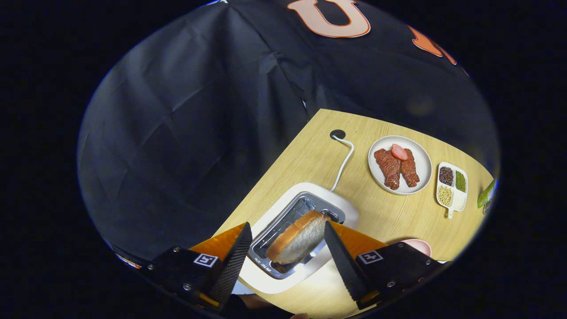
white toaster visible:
yes
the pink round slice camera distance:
0.321 meters
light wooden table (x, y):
column 390, row 217
